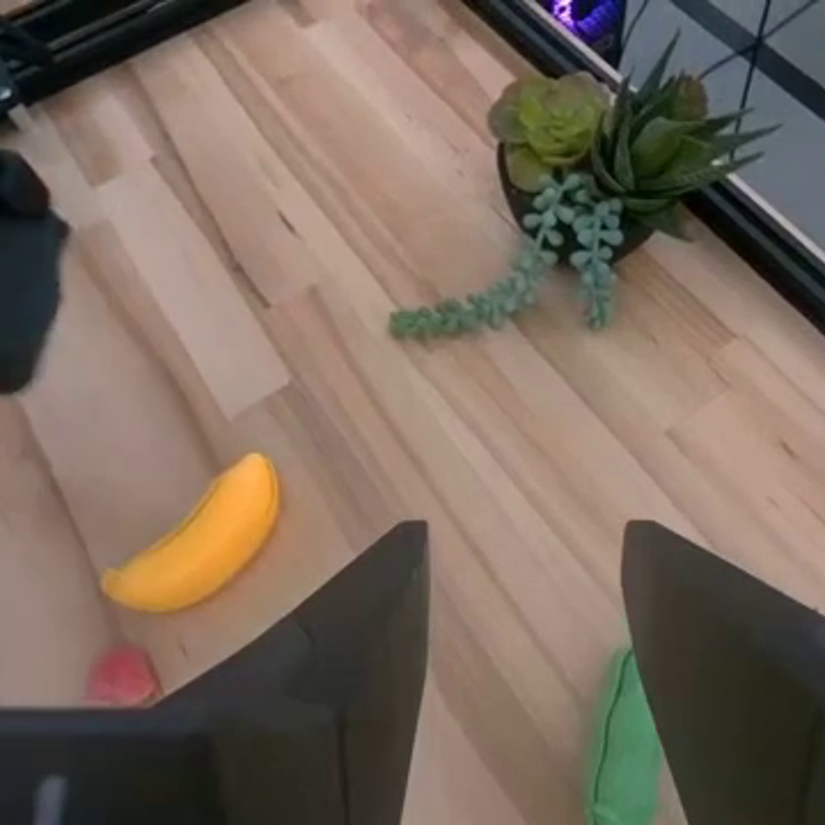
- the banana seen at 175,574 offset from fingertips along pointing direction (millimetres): 194
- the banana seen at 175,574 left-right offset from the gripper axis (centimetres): left 14.4
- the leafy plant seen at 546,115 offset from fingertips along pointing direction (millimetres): 317
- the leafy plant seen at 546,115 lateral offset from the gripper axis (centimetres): right 3.0
